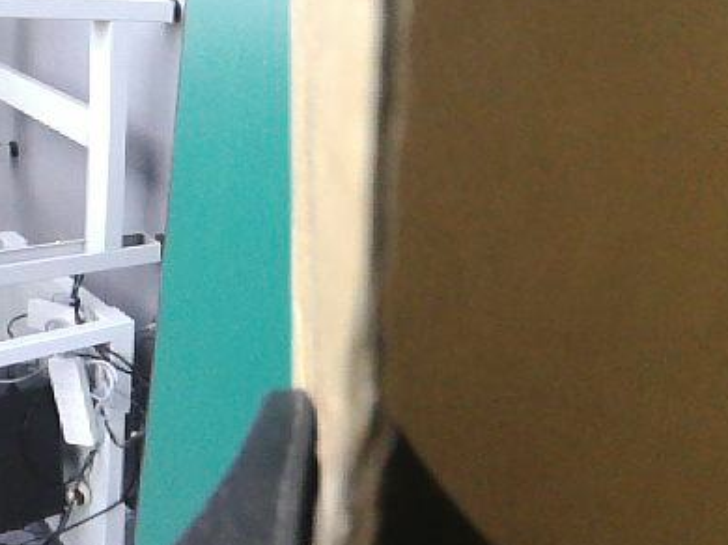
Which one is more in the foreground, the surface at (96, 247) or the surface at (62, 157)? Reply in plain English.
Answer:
Between the surface at (62, 157) and the surface at (96, 247), the nearer to the camera turns out to be the surface at (96, 247).
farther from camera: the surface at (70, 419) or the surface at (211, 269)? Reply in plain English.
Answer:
Of the surface at (70, 419) and the surface at (211, 269), the one farther from the camera is the surface at (70, 419).
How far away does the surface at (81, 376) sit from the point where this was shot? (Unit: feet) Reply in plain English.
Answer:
As far as I can tell, the surface at (81, 376) is 7.3 ft from the camera.
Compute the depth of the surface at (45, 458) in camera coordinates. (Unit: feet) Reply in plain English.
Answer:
As far as I can tell, the surface at (45, 458) is 7.7 ft from the camera.
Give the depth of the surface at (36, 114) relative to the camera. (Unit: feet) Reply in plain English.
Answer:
The surface at (36, 114) appears at a camera distance of 7.7 ft.
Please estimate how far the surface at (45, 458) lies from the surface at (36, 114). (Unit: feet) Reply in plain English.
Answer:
As the crow flies, the surface at (45, 458) to the surface at (36, 114) is 2.9 ft.
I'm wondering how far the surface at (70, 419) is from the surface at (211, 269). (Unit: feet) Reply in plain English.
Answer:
Measured point to point, the surface at (211, 269) and the surface at (70, 419) are 6.2 ft apart.
